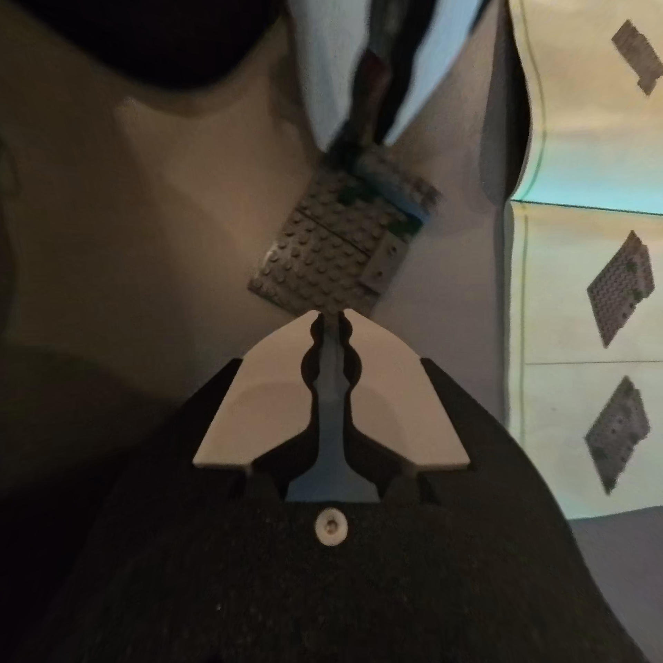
Q1. what depth is the point at <269, 355> at
I need it in cm. Number only.
A1. 9.7

Q2. Is the distance from the camera to the point at <259, 521> smaller than the distance from the camera to the point at <113, 64>? Reply YES or NO.
A2. YES.

Q3. If I drew a straight line from the point at <118, 130> to the point at <259, 521>, how long would it be (cm)? Number only.
A3. 18.1

